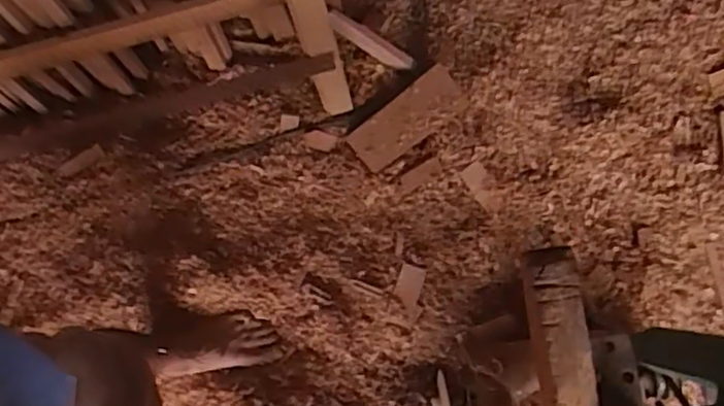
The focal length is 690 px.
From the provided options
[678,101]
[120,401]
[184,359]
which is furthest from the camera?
[678,101]

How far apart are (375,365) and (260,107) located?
0.53m

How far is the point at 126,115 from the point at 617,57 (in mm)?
939

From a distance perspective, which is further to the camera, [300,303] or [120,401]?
[300,303]

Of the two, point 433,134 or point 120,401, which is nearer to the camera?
point 120,401

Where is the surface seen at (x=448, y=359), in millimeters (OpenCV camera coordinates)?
(161, 293, 1293)

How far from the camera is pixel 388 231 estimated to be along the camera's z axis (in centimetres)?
129.8

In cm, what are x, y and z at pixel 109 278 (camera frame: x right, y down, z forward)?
(-45.3, 13.6, 123.9)

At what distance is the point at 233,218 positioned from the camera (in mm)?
1293

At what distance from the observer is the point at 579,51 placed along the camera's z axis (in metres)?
1.33

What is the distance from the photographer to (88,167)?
1254 millimetres

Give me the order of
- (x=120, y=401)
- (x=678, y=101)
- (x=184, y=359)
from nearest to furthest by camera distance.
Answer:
(x=120, y=401) → (x=184, y=359) → (x=678, y=101)

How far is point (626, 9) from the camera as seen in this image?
4.349ft

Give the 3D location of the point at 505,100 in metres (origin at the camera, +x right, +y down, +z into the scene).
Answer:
(0.274, -0.195, 1.313)

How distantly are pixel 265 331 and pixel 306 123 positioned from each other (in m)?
0.39

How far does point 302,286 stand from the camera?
49.86 inches

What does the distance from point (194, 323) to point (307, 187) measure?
0.32m

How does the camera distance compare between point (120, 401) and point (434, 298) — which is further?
point (434, 298)

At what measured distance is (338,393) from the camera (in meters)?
1.25

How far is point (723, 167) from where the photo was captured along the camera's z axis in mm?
1285

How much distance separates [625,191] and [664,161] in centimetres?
9.2

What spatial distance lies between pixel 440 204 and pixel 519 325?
0.26 metres

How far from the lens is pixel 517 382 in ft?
3.48
